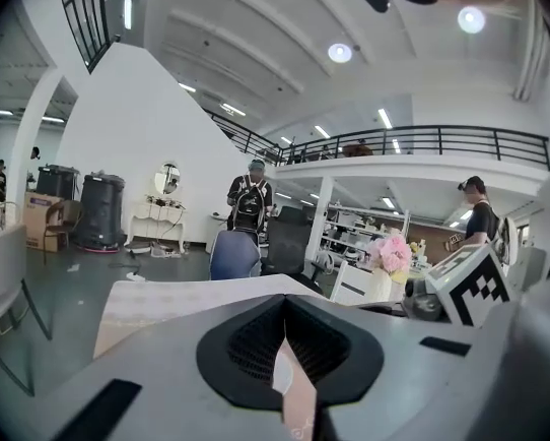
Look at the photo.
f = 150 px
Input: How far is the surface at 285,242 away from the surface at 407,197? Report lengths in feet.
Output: 14.9
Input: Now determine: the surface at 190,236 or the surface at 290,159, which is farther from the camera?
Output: surface at 290,159
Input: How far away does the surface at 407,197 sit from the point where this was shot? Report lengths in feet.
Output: 12.2
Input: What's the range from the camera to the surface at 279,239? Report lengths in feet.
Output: 4.9
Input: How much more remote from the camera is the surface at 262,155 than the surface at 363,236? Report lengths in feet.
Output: 6.0
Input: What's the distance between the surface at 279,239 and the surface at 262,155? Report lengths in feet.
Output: 14.4
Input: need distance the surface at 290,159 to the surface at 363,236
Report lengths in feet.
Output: 11.8
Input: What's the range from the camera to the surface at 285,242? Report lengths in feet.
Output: 5.0
